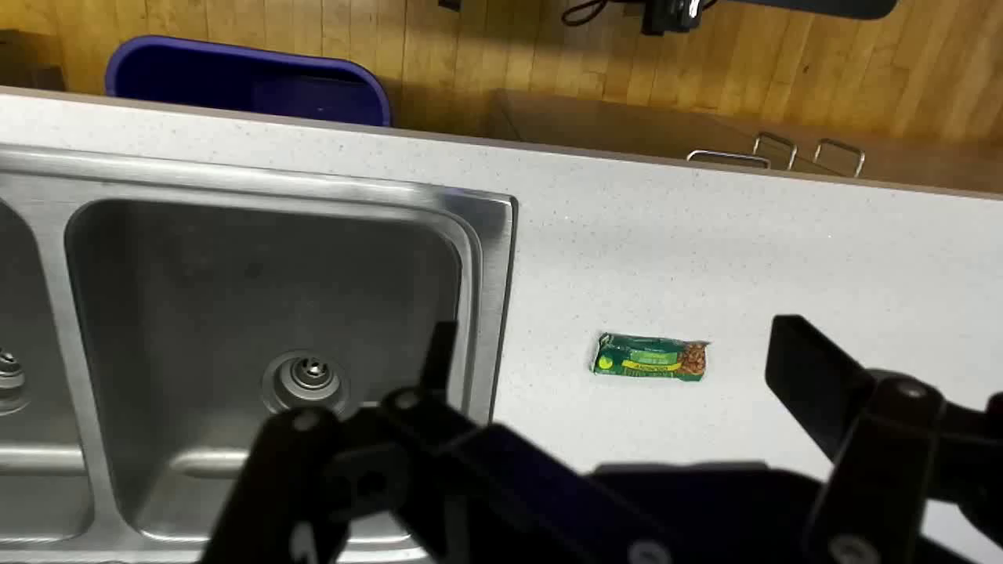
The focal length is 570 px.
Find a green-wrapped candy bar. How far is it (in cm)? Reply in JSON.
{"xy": [649, 357], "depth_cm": 60.3}
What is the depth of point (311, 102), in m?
0.92
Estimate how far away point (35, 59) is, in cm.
122.0
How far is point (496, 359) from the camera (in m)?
0.60
